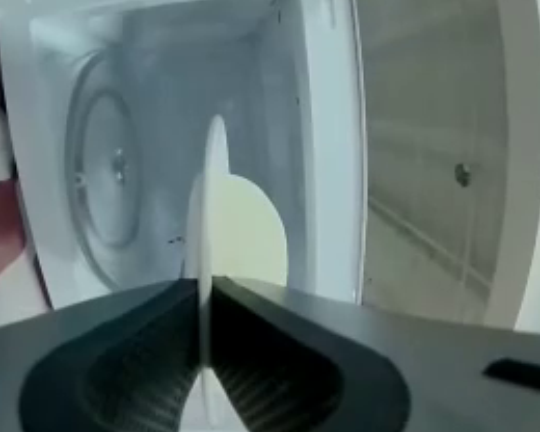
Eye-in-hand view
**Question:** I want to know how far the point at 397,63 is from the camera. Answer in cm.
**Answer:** 414.5

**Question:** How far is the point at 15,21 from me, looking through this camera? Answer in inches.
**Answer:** 5.3

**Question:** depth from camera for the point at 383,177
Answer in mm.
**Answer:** 5233

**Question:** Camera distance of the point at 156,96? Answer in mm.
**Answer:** 386

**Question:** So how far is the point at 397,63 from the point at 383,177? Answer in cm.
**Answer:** 184.3

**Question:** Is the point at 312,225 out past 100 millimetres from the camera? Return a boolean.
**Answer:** True

